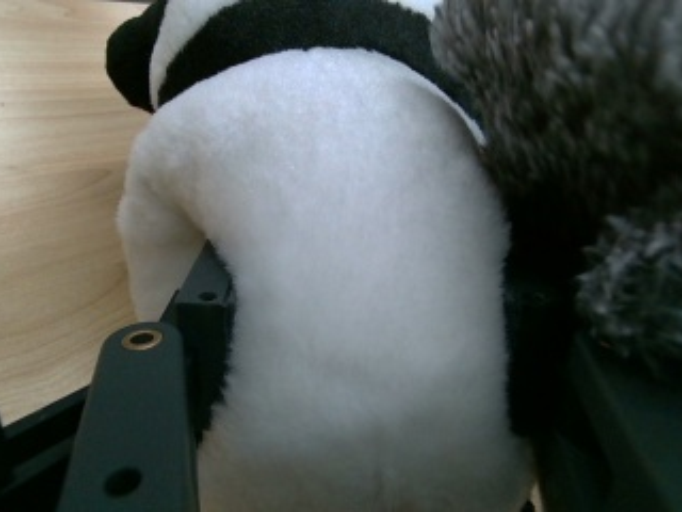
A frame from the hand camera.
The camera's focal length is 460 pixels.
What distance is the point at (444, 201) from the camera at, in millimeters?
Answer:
around 86 millimetres
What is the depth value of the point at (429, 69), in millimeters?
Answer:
around 107 millimetres
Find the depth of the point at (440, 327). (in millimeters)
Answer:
around 80 millimetres
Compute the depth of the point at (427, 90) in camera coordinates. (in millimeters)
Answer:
around 96 millimetres
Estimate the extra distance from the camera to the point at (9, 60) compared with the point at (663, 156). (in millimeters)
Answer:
around 202 millimetres
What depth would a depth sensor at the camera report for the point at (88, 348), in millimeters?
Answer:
around 179 millimetres
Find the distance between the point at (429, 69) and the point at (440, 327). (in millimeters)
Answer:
around 61 millimetres
